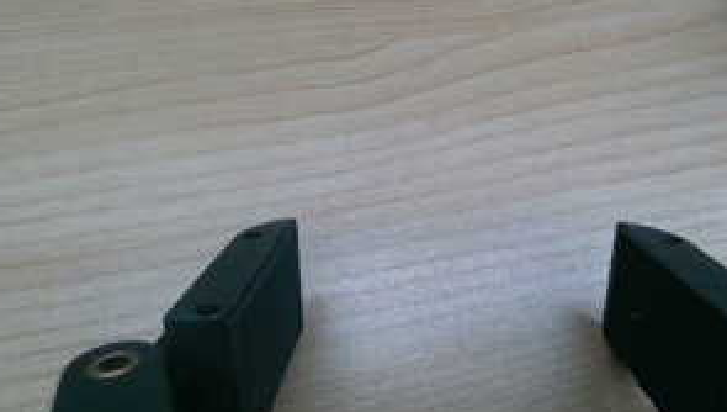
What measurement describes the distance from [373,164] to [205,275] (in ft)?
0.216

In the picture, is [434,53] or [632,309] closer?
[632,309]

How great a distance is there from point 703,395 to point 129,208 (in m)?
0.121

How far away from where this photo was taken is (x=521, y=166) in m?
0.131

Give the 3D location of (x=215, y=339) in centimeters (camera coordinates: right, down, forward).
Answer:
(-1.8, 1.6, 6.5)

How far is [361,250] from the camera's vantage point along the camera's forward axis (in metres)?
0.121

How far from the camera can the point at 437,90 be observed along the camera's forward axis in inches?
5.70

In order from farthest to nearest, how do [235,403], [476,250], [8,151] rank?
[8,151] → [476,250] → [235,403]

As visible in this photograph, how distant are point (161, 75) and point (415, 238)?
8.5 centimetres

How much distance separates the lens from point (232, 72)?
5.96 inches

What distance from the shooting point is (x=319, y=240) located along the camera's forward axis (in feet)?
0.405

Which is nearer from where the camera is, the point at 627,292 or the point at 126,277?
the point at 627,292

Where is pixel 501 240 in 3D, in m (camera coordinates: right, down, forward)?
(0.032, 0.008, 0.121)

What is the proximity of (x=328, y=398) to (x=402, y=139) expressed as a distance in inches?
2.59

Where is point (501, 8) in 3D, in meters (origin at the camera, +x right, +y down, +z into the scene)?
(0.042, -0.059, 0.160)

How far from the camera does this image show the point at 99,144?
0.462 ft

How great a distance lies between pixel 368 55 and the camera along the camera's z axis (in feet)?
0.501

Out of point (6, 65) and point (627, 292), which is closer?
point (627, 292)

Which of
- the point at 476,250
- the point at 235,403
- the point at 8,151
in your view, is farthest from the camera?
the point at 8,151

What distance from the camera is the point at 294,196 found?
5.12 inches

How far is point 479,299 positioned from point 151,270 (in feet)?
0.238

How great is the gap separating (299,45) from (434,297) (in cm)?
8.4

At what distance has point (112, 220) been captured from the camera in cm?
12.9
